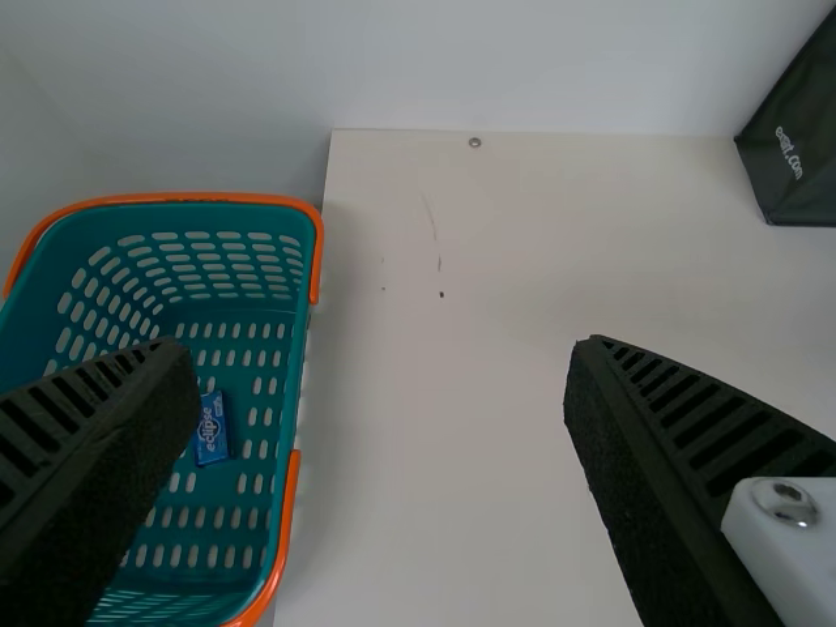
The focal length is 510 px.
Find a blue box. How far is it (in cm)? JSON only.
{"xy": [210, 436], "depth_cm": 55.2}
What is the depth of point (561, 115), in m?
0.59
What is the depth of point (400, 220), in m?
0.55
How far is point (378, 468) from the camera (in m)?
0.43
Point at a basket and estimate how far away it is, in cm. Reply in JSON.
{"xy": [213, 271], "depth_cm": 58.8}
